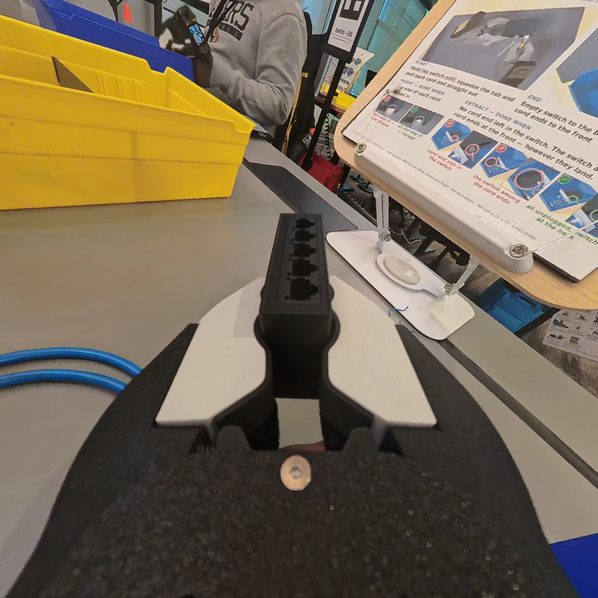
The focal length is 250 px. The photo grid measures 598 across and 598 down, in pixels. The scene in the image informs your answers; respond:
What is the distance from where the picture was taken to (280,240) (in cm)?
11.6

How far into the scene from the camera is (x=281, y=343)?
0.089 m

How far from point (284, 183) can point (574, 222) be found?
0.431 meters

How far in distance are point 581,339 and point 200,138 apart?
7.597ft

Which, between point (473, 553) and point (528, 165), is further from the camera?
point (528, 165)

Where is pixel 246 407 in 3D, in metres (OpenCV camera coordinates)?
(-0.014, 0.029, 0.068)

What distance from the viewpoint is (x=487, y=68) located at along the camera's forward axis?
25.1cm

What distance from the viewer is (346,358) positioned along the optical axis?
3.14 inches

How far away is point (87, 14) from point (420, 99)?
936 mm

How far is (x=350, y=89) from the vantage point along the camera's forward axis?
9.303 feet

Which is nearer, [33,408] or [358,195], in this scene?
[33,408]

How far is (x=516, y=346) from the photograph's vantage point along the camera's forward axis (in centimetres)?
36.8

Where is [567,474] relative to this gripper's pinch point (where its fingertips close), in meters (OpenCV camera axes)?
(0.247, 0.171, 0.087)

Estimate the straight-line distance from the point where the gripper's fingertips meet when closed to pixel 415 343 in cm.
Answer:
7.5

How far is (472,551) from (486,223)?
24.5 cm

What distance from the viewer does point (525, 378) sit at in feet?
1.040

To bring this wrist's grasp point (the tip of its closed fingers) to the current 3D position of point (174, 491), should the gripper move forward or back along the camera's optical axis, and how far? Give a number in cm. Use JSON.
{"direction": "back", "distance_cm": 9.7}

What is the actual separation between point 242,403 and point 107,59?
49.4 centimetres

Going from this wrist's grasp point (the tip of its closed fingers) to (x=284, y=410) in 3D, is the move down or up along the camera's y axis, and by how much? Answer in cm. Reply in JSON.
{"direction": "down", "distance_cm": 9.1}

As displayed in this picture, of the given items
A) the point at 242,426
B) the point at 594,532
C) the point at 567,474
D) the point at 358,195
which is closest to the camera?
the point at 242,426

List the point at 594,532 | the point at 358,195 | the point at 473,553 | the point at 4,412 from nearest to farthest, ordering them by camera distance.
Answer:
the point at 473,553 → the point at 4,412 → the point at 594,532 → the point at 358,195

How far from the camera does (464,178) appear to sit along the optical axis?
243 mm

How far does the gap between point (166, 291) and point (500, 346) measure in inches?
16.78

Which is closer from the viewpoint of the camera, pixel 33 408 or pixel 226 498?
pixel 226 498

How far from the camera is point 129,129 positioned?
23.2 cm

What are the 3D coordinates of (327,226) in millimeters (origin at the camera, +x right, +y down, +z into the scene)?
(50, -125, 434)

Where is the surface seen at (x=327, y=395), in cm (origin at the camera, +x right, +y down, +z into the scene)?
(0.8, 2.7, 7.2)
